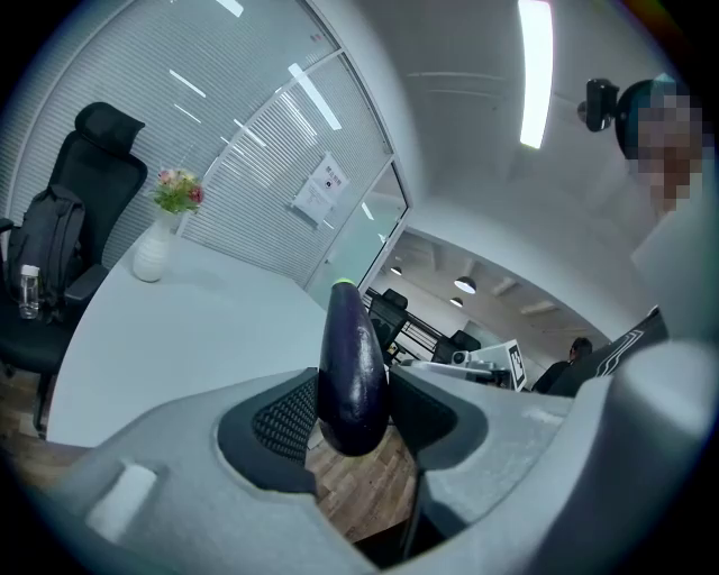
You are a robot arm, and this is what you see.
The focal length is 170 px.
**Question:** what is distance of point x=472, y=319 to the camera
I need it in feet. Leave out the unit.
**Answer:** 15.7

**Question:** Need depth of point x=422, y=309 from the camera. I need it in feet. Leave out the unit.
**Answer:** 17.1

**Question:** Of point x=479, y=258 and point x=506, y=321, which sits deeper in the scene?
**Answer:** point x=506, y=321

